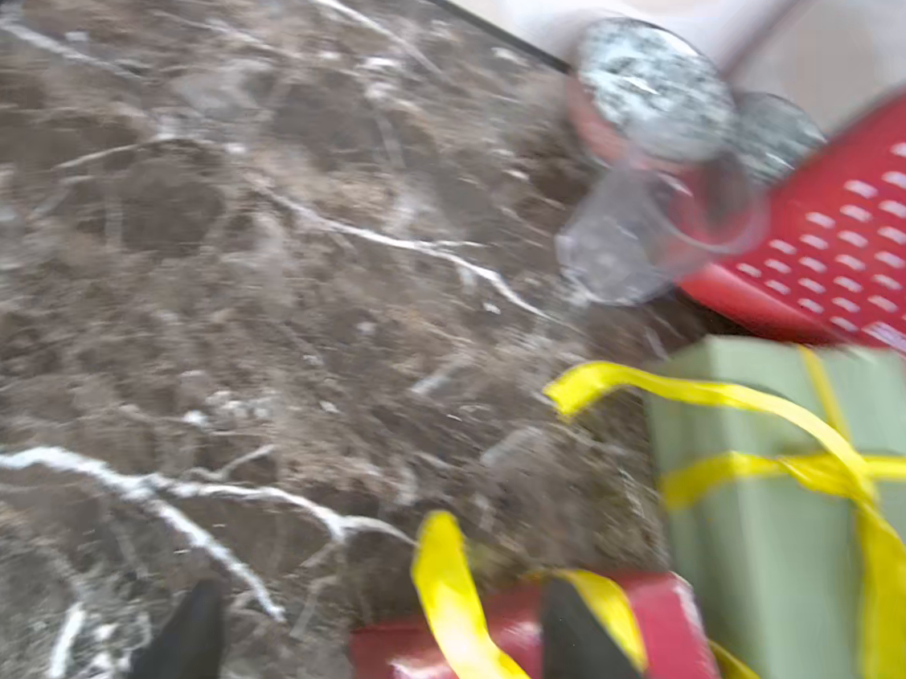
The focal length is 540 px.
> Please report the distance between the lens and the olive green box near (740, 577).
10.0 inches, roughly.
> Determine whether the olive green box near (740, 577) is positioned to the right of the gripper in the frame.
yes
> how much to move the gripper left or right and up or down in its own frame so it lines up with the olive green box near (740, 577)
It's 6.7 inches right and 5.3 inches down in the gripper's frame.
